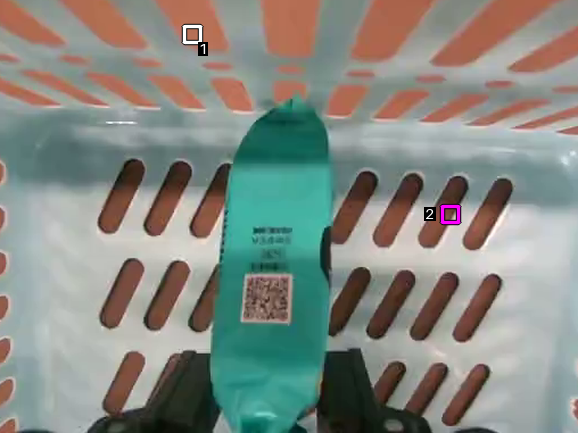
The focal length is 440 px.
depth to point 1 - 9.5 centimeters
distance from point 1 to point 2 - 15.4 centimeters
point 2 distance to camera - 20.8 centimeters
